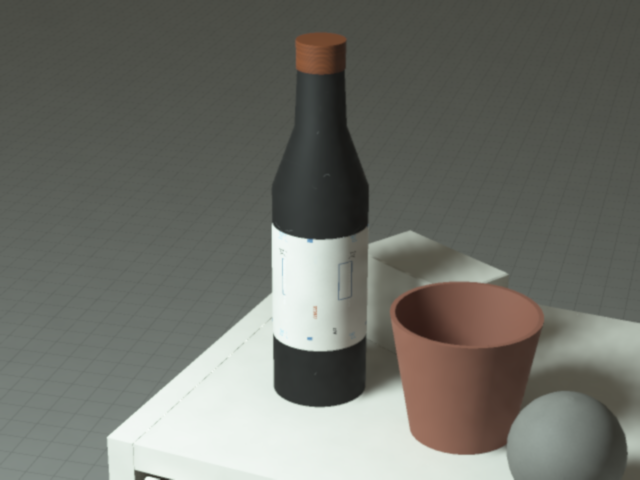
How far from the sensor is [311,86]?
35.02 inches

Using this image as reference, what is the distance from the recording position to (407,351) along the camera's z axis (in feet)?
2.90

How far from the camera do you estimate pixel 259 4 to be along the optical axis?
3.11 meters

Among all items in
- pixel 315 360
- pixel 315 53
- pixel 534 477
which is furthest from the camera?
pixel 315 360

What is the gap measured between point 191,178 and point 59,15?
97.9 cm

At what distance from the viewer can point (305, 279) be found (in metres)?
0.92

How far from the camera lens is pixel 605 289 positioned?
182.7 centimetres

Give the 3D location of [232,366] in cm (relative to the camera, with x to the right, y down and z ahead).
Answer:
(-5.8, 8.4, 100.5)

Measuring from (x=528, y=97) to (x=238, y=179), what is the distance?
2.003 ft

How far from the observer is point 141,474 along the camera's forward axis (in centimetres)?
92.9

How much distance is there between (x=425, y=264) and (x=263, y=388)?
0.444ft

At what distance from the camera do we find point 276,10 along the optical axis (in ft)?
10.04

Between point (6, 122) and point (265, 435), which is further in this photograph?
point (6, 122)

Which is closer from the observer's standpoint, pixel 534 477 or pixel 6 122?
pixel 534 477

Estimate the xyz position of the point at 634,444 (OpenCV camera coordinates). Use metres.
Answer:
(0.190, 0.124, 0.914)

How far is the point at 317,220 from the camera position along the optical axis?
2.970 ft

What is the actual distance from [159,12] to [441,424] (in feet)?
7.41
